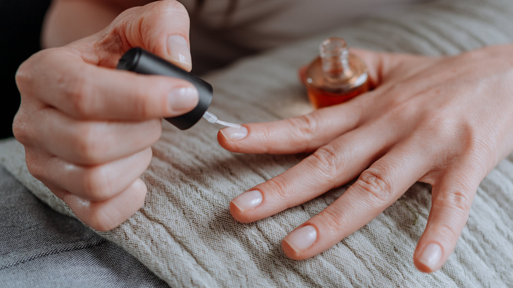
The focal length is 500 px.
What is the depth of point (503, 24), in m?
0.302
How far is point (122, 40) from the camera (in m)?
0.205
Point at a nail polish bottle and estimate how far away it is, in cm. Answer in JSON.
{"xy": [334, 75], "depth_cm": 25.4}
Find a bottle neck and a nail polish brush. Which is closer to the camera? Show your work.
Bottle neck: pixel (335, 58), depth ≈ 24.9 cm
Nail polish brush: pixel (171, 70), depth ≈ 17.4 cm
Compare the depths: 17.4 < 24.9
Answer: nail polish brush
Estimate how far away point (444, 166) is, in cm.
21.2
